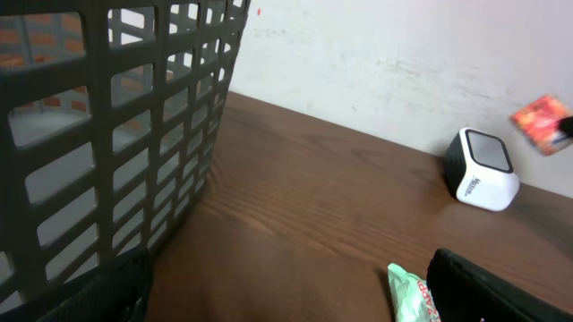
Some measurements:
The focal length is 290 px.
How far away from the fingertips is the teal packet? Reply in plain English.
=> About 0.22m.
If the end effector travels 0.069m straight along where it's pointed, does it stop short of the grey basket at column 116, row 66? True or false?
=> False.
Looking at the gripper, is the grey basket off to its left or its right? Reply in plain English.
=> It's left for the grey basket.
